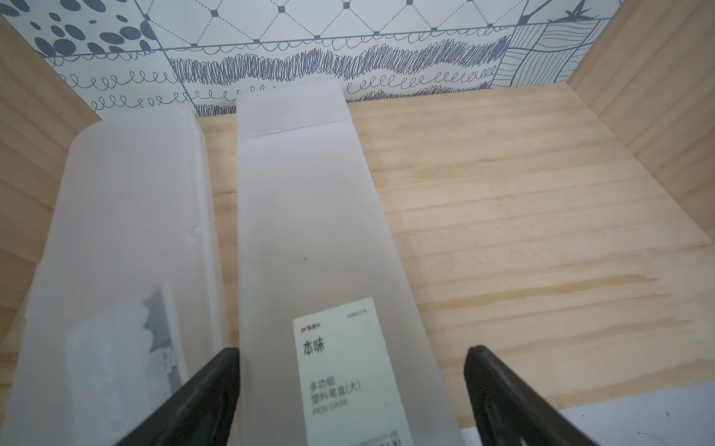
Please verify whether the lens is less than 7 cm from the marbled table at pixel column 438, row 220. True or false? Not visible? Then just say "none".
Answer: none
How far does the point at column 104, row 33 lie from the point of view of this shot? (in centimeters)
Answer: 25.6 cm.
Where in the image do you see the grainy pine shelf, and how far from the camera (in centimeters)? Not visible? Then just say "none".
Answer: column 506, row 193, 16.1 cm
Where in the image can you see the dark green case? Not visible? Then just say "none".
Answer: none
